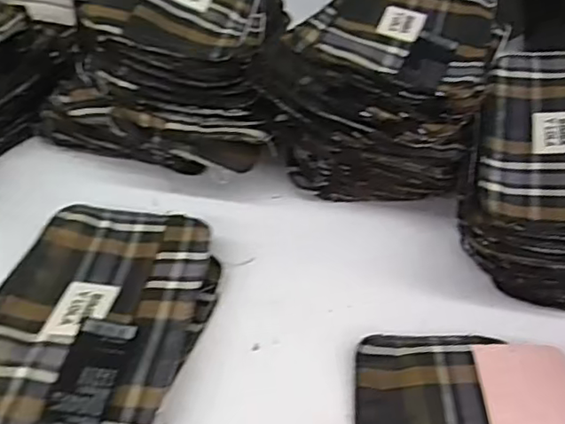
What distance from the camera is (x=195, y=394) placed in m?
0.414

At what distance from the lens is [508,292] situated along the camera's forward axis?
467 millimetres

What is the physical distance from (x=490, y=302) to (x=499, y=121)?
146 mm

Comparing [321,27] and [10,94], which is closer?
[321,27]

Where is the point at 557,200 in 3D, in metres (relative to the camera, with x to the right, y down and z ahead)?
(0.193, -0.008, 0.399)

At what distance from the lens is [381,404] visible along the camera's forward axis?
15.86 inches

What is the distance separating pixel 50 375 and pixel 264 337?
0.472ft

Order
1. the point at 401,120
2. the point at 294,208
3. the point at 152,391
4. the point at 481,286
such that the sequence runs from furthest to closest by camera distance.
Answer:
the point at 294,208 → the point at 481,286 → the point at 401,120 → the point at 152,391

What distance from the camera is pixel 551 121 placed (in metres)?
0.453

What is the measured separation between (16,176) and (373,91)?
0.338 metres

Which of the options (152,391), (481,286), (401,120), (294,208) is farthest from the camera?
(294,208)

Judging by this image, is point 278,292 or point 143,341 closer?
point 143,341

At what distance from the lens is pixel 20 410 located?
37.1 cm

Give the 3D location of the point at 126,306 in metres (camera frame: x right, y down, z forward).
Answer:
(-0.110, 0.067, 0.436)

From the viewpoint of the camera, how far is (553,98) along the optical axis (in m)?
0.469

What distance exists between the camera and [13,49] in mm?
560

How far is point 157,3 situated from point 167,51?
0.198 ft

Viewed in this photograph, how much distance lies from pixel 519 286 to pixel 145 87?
33.9 centimetres

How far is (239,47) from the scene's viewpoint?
1.683ft

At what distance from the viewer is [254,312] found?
46.2 cm

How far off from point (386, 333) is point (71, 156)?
1.109 ft

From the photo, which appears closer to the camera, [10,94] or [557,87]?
[557,87]

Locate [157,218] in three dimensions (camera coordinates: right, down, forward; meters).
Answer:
(-0.100, 0.005, 0.494)
